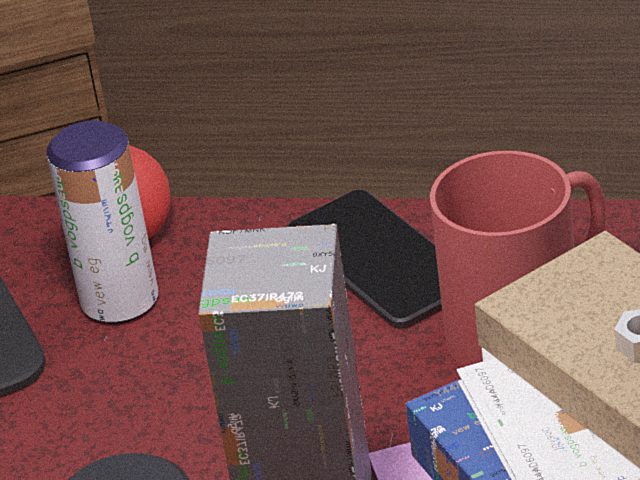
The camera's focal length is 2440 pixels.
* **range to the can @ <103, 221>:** 1.57 meters
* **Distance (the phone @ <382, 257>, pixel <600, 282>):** 0.33 meters
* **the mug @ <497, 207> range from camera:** 1.56 meters
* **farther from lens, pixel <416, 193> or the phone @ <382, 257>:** pixel <416, 193>
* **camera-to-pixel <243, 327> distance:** 1.32 meters
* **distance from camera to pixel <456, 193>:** 1.54 meters
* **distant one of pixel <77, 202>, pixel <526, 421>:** pixel <77, 202>
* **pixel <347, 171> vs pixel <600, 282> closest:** pixel <600, 282>
